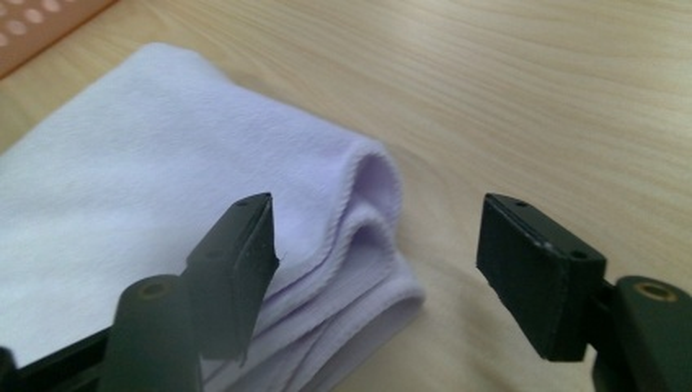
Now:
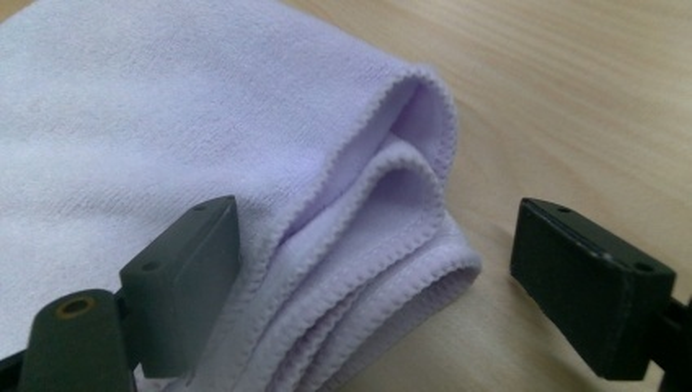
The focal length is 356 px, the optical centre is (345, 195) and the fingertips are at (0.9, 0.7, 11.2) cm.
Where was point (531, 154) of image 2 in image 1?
[470, 196]
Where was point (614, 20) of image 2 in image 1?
[535, 78]
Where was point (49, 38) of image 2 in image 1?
[79, 131]
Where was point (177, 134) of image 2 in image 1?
[182, 203]
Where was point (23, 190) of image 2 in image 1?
[63, 254]
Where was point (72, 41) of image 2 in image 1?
[97, 133]
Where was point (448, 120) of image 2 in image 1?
[393, 183]
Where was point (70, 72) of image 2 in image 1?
[96, 158]
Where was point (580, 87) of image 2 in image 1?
[508, 137]
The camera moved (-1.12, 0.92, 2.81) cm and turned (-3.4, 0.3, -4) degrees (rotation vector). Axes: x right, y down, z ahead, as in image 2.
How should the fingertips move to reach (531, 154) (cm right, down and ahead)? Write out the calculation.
Match in image 1: (470, 196)
Lens distortion: small
Without the rotation = (470, 196) rotated by (3.4, -0.3, 4) degrees = (468, 184)
Disparity in x = 468 − 531 = -63 px
Pixels from centre = 468 − 345 = 123 px
Depth = (focal length × move right − pixels from centre × move ahead) / disparity = (356 × (-1.12) − 123 × 2.81) / (-63) = (-398.72 − 345.63) / (-63) = -744.35 / (-63) = 11.8 cm
Right of the camera = (x − centre x) × depth / focal length = (531 − 345) × 11.8 / 356 = 6.2 cm
Down from the camera = (y − centre y) × depth / focal length = (154 − 195) × 11.8 / 356 = -1.4 cm
From the fingertips = (right, down, depth) − fingertips = (6.2, -1.4, 11.8) − (0.9, 0.7, 11.2) = (5.3, -2.1, 0.6) cm
Between the fingers? no
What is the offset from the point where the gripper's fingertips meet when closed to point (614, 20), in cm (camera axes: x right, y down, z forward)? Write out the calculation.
Match in image 1: (535, 78)
Lens distortion: small
Without the rotation = (535, 78) rotated by (3.4, -0.3, 4) degrees = (545, 68)
Disparity in x = 545 − 614 = -69 px
Pixels from centre = 545 − 345 = 200 px
Depth = (focal length × move right − pixels from centre × move ahead) / disparity = (356 × (-1.12) − 200 × 2.81) / (-69) = (-398.72 − 562) / (-69) = -960.72 / (-69) = 13.9 cm
Right of the camera = (x − centre x) × depth / focal length = (614 − 345) × 13.9 / 356 = 10.5 cm
Down from the camera = (y − centre y) × depth / focal length = (20 − 195) × 13.9 / 356 = -6.8 cm
From the fingertips = (right, down, depth) − fingertips = (10.5, -6.8, 13.9) − (0.9, 0.7, 11.2) = (9.6, -7.5, 2.7) cm
Between the fingers? no
